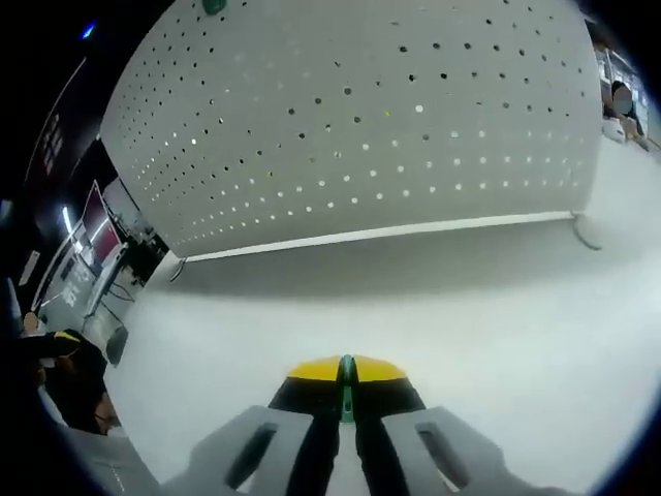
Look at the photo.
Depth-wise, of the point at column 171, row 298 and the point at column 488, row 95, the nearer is the point at column 488, row 95.
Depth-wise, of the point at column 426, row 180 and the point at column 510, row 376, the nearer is the point at column 510, row 376.
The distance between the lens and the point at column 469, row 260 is 17.9 cm.
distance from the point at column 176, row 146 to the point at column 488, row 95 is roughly 33.2 cm
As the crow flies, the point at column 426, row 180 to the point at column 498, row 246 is 9.8 cm.
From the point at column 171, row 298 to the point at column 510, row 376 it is 47.9 cm.
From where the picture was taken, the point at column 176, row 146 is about 18.7 cm away.
